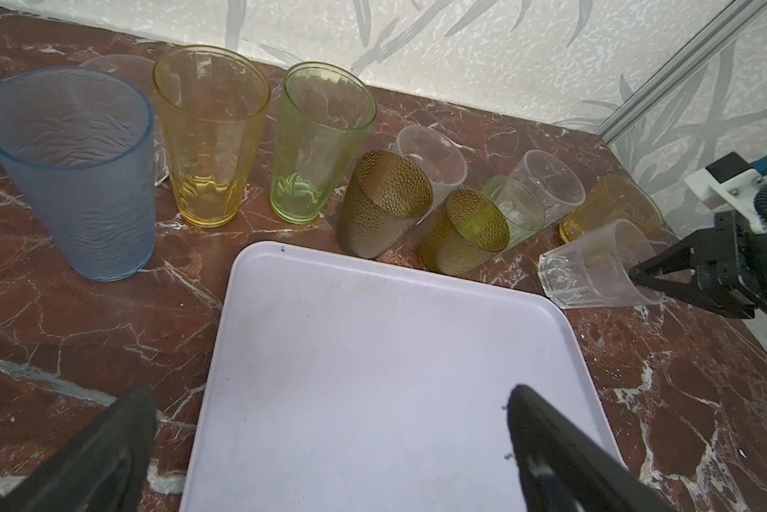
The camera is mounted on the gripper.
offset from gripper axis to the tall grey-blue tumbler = Left 19 centimetres / up 3 centimetres.
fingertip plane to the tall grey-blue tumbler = 18 centimetres.
